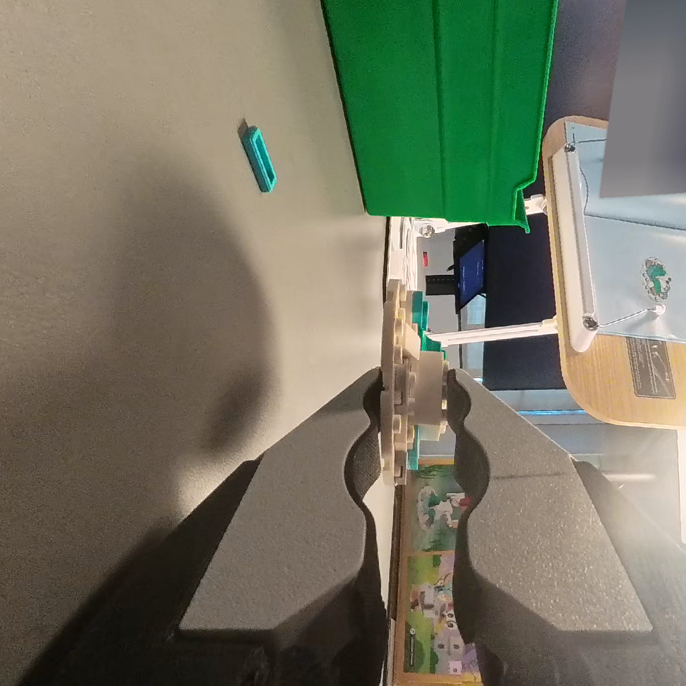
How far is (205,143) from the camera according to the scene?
12.7cm

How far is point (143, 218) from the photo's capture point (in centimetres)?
10.2

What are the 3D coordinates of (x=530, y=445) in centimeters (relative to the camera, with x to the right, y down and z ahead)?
(4.1, 2.3, 9.2)

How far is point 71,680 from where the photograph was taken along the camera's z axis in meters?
0.059

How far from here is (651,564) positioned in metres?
0.060

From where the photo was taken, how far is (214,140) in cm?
13.1

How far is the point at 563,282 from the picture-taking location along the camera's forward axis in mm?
395

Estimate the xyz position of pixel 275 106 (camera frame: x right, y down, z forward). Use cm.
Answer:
(-1.9, -7.6, 17.3)

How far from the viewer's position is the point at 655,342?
0.370 meters

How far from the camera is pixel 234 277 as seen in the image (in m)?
0.135

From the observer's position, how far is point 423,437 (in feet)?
0.444

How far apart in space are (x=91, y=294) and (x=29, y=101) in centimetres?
2.7

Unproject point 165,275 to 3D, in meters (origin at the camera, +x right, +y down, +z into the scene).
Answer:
(-0.035, -0.012, 0.106)
